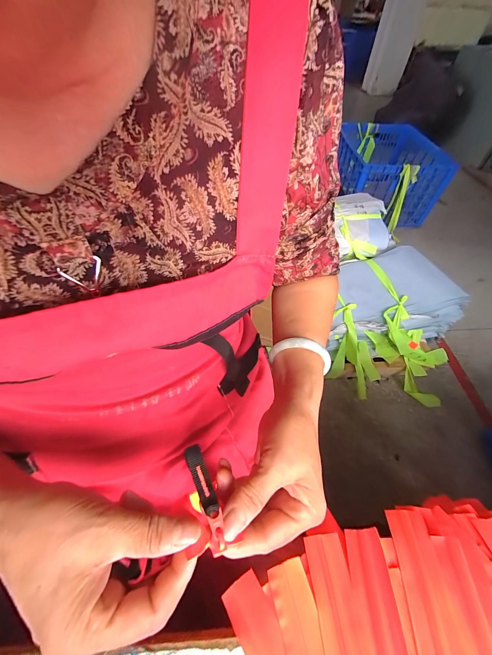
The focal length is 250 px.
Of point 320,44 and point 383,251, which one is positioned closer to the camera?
point 320,44

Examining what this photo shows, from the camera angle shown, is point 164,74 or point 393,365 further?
point 393,365

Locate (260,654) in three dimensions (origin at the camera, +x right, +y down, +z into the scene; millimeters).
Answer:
(11, 258, 200)

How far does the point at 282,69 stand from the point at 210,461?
35.4 cm

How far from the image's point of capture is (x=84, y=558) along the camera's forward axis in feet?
0.467

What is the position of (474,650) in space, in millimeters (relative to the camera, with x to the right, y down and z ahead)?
(169, 238, 186)

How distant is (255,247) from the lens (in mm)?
201

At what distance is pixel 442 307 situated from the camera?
1.115 metres

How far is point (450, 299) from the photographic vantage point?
1.114 m

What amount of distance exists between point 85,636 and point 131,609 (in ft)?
0.072

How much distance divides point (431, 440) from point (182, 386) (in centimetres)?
121.7

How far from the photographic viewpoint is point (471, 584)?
0.207 m

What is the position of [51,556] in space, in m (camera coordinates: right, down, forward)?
(-0.107, 0.126, 0.139)

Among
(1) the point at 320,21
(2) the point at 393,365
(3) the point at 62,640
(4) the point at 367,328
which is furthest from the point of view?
(2) the point at 393,365

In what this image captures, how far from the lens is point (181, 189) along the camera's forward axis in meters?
0.165

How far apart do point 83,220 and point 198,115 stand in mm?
92

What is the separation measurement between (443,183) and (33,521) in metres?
2.199

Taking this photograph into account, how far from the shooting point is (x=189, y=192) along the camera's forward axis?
0.557 feet

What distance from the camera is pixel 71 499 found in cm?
15.8

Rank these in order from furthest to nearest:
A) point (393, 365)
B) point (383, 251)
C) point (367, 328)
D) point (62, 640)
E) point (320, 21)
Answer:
1. point (383, 251)
2. point (393, 365)
3. point (367, 328)
4. point (320, 21)
5. point (62, 640)

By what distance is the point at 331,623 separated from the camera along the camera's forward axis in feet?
0.670

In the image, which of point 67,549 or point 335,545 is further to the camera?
point 335,545

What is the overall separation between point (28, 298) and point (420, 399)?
137.7cm
